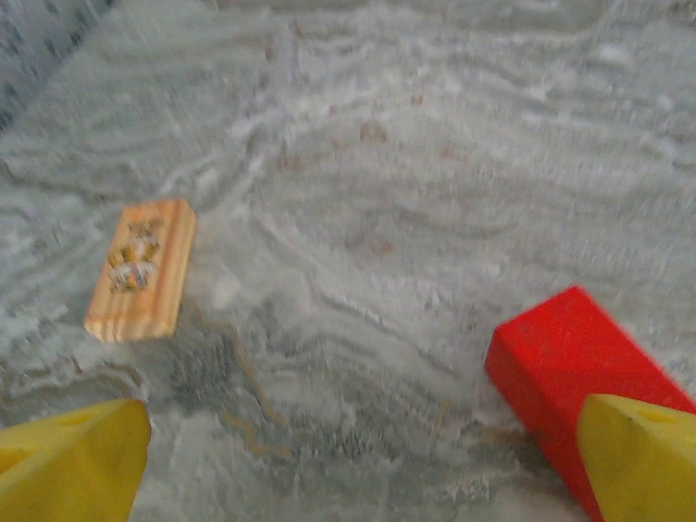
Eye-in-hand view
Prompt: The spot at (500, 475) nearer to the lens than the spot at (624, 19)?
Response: Yes.

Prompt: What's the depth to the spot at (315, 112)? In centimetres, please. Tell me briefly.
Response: Roughly 23.5 centimetres from the viewpoint.

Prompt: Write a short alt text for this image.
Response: Gripper above blocks on marbled surface

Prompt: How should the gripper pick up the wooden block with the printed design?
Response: Grip it gently by its long sides, keeping the fingers off the printed face.

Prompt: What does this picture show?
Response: Two yellow gripper fingers reach over a grey marbled surface that holds a light wooden block with a printed design and a red block.

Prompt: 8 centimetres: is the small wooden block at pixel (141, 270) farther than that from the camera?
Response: Yes.

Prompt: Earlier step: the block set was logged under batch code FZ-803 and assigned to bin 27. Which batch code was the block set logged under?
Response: The block set was logged under batch code FZ-803.

